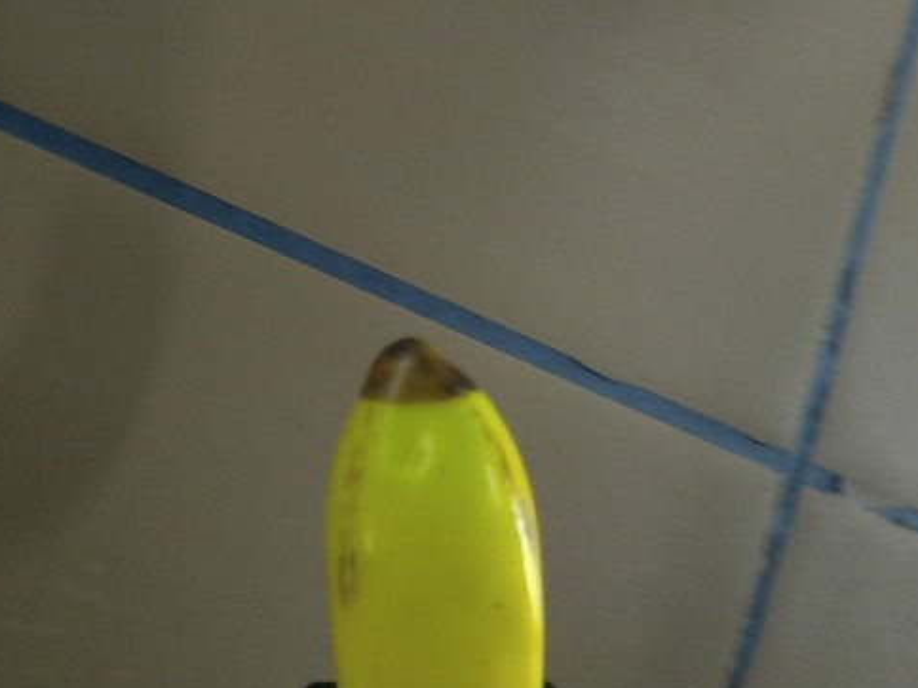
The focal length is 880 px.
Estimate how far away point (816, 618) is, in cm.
38.2
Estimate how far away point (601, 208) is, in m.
0.38
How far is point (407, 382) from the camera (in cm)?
13.3
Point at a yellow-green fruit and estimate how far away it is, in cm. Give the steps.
Pixel: (434, 561)
Endpoints: (327, 525), (535, 525)
Size in the image = 535 - 327 = 208 px
True size ≈ 3.1 cm
Distance = focal length × true size / size in the image = 880 × 3.1 / 208 = 13.1 cm
